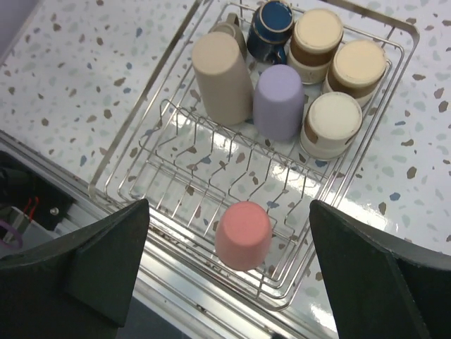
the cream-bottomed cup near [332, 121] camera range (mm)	341
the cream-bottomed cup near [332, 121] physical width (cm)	6.6
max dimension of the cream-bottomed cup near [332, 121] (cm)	10.0
